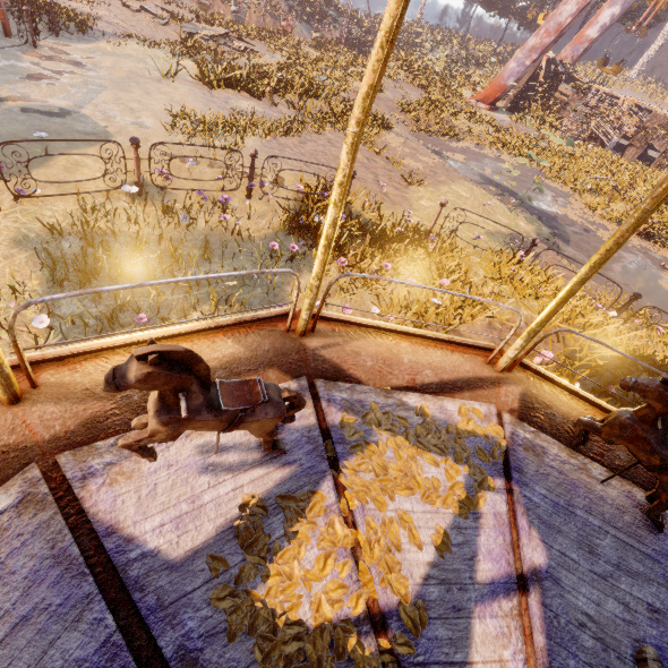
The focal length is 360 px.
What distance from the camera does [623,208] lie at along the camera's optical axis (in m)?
15.8

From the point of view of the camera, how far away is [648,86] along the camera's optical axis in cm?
5855

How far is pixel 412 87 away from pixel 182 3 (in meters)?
16.2

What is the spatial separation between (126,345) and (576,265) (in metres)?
12.2

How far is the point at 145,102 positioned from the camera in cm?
942

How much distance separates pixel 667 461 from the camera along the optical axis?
2.51m

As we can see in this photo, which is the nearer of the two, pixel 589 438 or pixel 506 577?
pixel 506 577

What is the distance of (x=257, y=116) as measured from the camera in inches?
418

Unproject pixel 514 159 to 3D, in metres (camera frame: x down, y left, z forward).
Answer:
(-9.15, -9.42, 19.03)

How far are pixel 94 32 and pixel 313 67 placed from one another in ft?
32.4

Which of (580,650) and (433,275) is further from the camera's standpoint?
(433,275)

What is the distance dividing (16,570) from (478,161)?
63.2 ft

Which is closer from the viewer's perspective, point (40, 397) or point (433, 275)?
point (40, 397)

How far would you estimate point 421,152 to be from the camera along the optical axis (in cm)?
1326

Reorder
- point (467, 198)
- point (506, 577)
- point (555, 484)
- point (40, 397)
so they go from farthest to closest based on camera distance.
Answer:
point (467, 198) → point (555, 484) → point (506, 577) → point (40, 397)

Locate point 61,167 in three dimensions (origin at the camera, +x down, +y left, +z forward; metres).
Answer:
(-3.00, 4.88, 6.30)

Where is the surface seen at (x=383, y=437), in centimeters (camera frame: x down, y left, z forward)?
(76, -36, 270)

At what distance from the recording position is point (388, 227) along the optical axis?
8118mm

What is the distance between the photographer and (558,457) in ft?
9.95

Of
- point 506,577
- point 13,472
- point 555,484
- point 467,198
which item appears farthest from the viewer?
point 467,198

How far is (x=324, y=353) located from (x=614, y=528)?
2468mm

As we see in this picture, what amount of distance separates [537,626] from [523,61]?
106ft

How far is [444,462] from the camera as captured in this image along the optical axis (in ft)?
8.84
